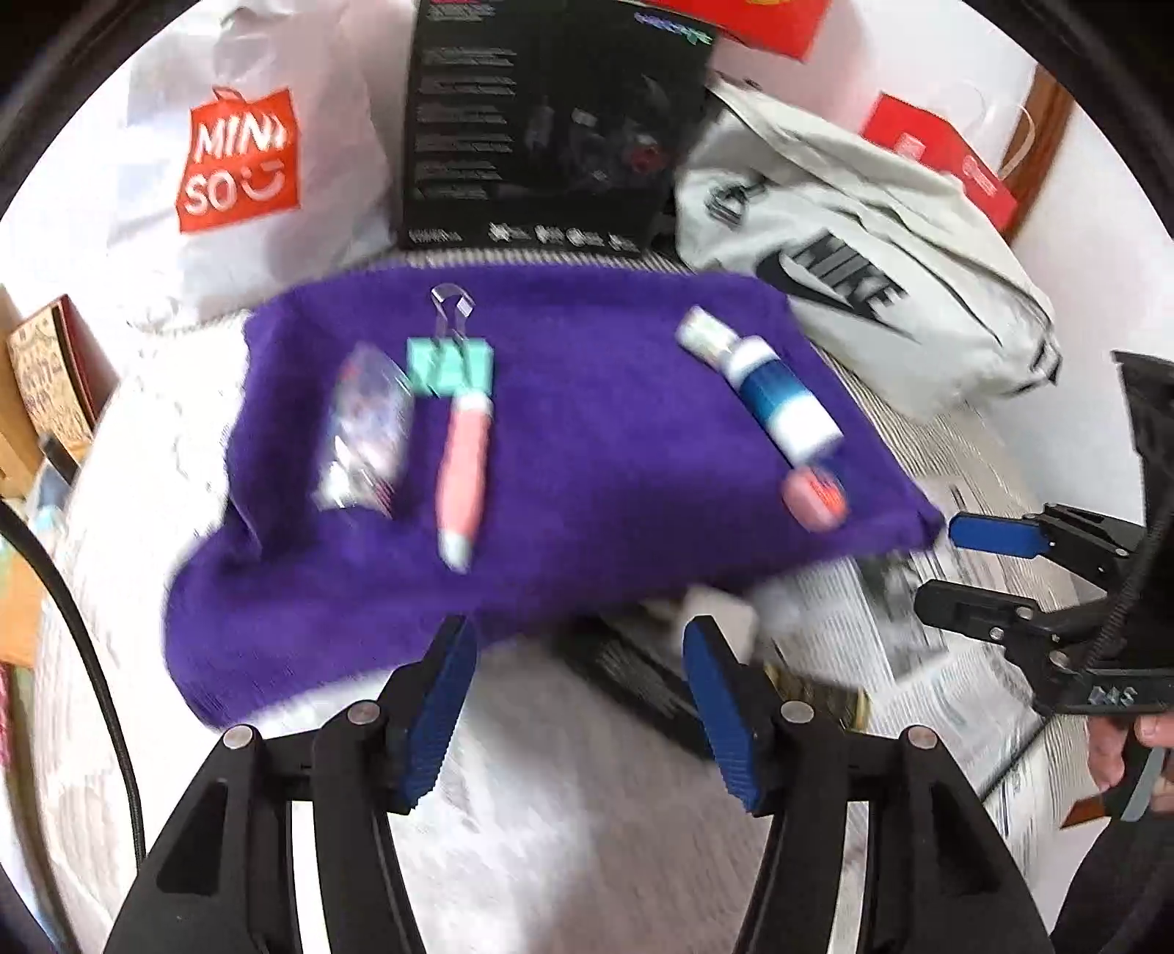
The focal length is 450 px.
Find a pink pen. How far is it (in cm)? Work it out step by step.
Location: (464, 478)
Endpoints: (437, 480), (486, 485)
Size in the image = √((486 - 437)² + (485 - 480)²) = 49 px
Real size ≈ 2.1 cm
Depth = focal length × real size / size in the image = 450 × 2.1 / 49 = 19.3 cm
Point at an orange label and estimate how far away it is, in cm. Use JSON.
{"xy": [813, 500], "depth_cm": 20.8}
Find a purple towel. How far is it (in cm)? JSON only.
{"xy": [587, 396], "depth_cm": 23.7}
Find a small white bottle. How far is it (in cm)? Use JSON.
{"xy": [704, 335], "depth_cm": 25.9}
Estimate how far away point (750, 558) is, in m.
0.167
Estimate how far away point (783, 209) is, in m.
0.279
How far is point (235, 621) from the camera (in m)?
0.110
